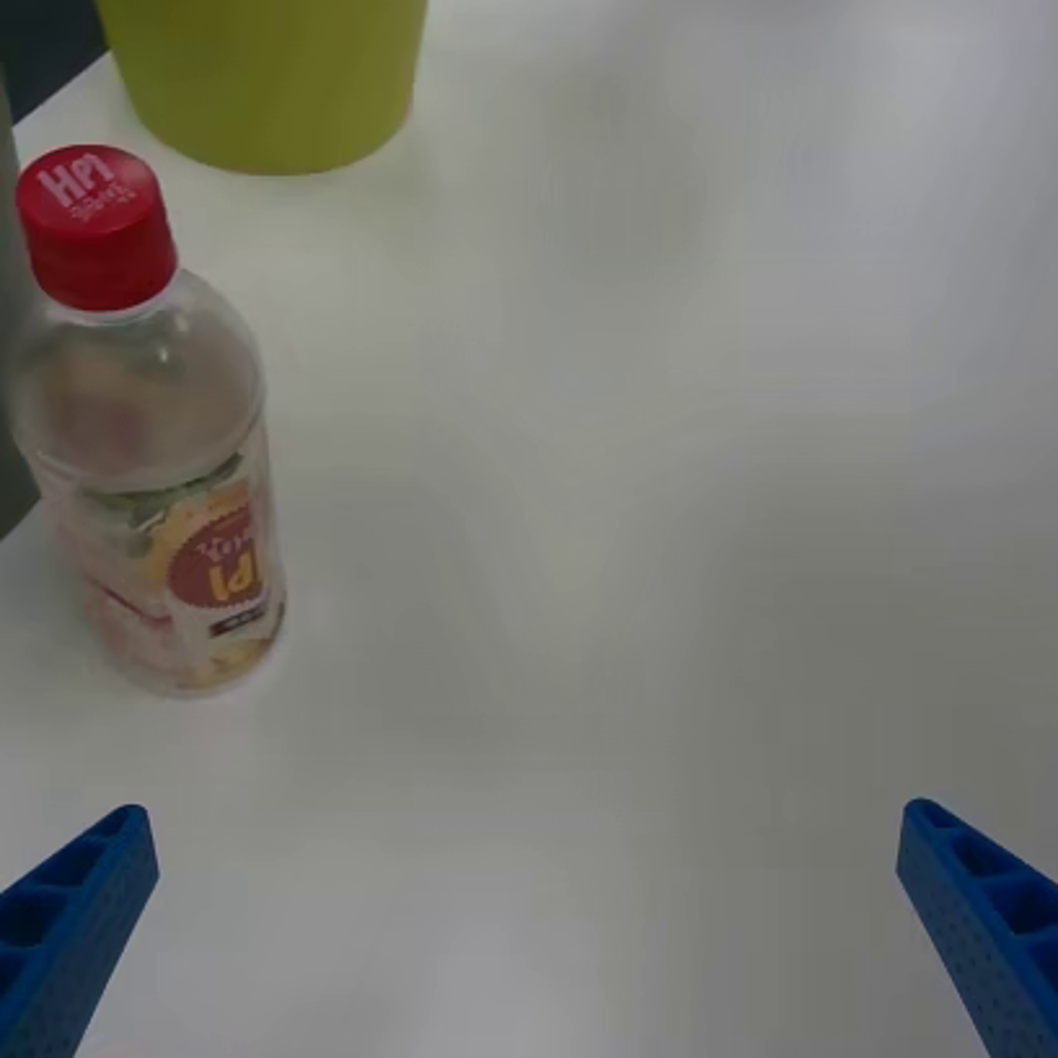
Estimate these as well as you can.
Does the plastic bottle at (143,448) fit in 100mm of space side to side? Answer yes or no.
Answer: Yes.
